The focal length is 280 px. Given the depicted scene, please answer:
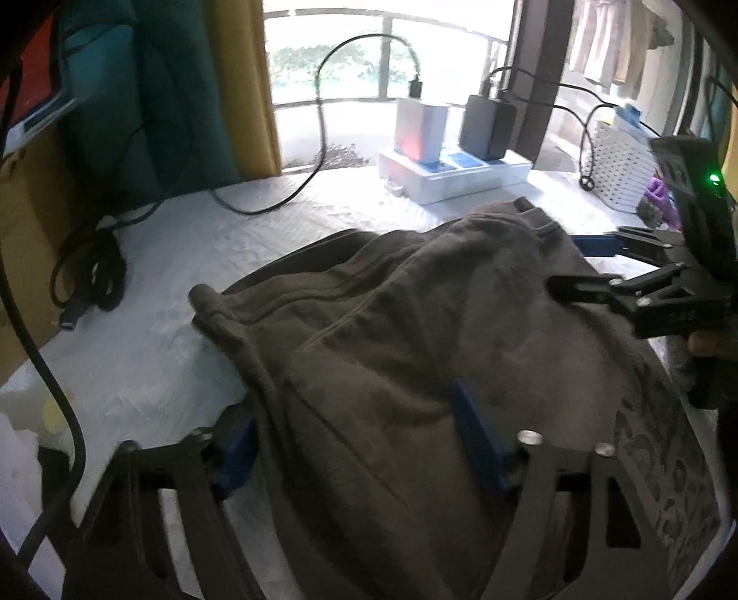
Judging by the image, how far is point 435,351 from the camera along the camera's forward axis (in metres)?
0.119

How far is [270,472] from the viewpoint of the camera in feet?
0.266

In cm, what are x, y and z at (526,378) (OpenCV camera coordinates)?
(7.5, 3.4, 11.4)

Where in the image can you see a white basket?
(618,171)

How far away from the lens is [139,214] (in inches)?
7.91

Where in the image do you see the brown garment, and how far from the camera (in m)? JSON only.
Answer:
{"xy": [415, 346], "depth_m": 0.118}

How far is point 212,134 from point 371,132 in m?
1.546

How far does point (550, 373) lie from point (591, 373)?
0.031 m

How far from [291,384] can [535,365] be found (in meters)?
0.112

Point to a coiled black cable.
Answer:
(92, 273)

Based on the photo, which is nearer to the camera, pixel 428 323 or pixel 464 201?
pixel 428 323

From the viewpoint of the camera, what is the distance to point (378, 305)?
0.411ft

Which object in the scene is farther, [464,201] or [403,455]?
[464,201]

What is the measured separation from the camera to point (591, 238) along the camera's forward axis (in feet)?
0.586

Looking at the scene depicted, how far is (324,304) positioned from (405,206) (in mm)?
132

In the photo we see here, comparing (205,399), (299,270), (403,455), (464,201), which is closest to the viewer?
(403,455)

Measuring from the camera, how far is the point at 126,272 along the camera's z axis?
0.512 feet

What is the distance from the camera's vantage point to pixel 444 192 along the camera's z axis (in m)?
0.227

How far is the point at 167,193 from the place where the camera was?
8.44 inches

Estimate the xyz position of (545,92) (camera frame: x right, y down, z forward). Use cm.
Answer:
(26.1, -30.8, 25.9)
